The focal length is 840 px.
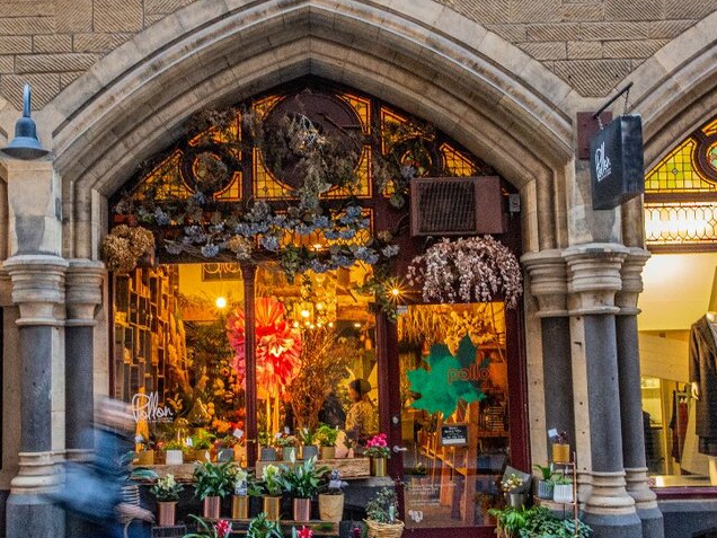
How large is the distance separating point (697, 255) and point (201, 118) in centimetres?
482

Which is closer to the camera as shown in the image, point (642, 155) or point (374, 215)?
point (642, 155)

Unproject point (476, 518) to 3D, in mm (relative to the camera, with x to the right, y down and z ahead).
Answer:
(1105, 2343, 7914)

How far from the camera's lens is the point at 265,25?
24.6 feet

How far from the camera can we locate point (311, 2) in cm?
745

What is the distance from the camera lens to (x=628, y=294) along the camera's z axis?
24.7 ft

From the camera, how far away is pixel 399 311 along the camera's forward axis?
793cm

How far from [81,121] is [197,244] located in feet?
5.10

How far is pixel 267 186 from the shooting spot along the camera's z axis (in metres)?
8.12

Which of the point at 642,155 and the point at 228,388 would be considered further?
the point at 228,388

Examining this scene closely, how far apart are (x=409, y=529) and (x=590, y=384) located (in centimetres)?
216

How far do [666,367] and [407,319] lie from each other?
8.04 feet

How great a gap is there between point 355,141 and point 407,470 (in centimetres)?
318

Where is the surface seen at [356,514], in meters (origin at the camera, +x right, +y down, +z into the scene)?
(-0.02, 2.28, 7.74)

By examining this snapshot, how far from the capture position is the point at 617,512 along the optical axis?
7086 mm

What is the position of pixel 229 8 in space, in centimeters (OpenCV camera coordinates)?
(-114, -231, 741)

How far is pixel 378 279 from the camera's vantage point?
26.1 feet

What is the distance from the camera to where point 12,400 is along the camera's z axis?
24.5ft

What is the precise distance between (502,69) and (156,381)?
430 cm

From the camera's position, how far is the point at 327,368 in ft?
26.3
